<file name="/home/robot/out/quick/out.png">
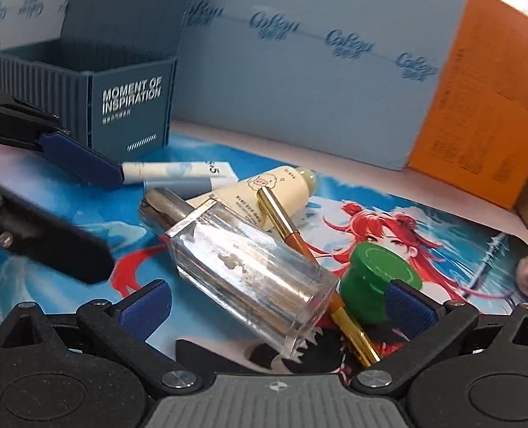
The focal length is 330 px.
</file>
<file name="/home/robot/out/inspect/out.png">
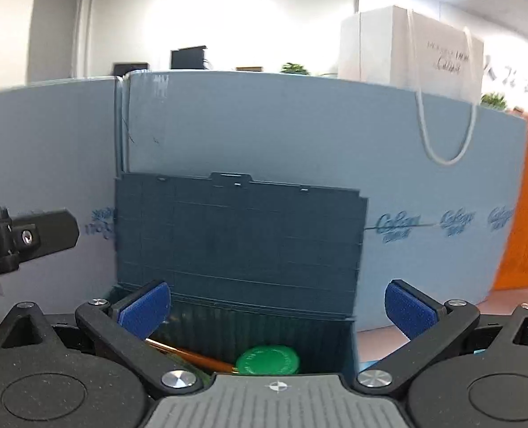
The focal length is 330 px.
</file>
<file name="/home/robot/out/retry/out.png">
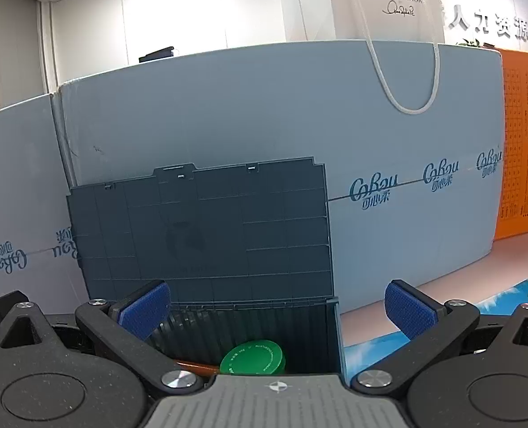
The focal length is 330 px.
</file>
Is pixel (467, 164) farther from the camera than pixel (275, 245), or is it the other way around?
Pixel (467, 164)
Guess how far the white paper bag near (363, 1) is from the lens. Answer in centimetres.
26 cm
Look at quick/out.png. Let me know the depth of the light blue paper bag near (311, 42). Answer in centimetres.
34 cm
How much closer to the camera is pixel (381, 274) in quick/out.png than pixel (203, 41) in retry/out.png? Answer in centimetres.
326 cm
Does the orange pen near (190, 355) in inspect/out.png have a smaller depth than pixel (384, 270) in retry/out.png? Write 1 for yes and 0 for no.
1
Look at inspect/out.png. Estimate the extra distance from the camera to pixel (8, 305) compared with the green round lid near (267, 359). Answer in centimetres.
5 cm
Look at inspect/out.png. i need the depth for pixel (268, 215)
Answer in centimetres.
25 cm
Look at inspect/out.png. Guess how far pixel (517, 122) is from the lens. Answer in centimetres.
32 cm
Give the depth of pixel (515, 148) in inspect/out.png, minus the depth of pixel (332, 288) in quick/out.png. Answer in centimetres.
17 cm
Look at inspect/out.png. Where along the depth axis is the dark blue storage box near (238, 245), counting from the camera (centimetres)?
26 cm
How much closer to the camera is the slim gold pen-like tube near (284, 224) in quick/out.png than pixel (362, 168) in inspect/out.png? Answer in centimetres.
9 cm
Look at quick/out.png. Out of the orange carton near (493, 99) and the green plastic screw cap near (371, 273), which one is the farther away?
The orange carton
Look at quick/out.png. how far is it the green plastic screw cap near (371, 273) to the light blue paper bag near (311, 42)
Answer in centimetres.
28 cm
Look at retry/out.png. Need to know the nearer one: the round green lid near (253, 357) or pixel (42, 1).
The round green lid near (253, 357)
